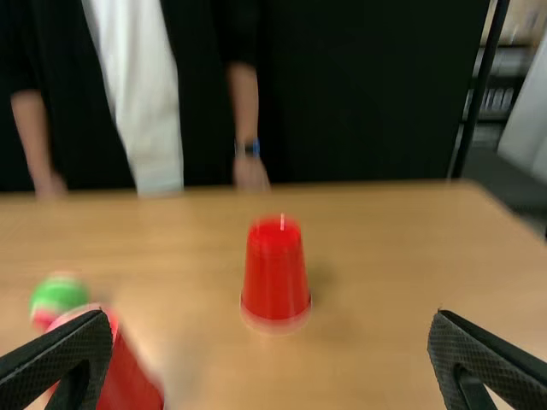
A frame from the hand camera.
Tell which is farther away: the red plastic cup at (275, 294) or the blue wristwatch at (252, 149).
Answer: The blue wristwatch.
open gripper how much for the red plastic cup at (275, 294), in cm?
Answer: Maybe 7.2 cm.
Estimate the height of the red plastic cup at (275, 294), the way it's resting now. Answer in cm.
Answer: It stands 11.4 cm high.
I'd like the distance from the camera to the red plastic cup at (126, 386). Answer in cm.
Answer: It's 28.0 cm away.
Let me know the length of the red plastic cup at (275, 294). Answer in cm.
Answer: Estimated 13.7 cm.
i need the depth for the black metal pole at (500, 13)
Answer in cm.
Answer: I'd estimate 96.8 cm.
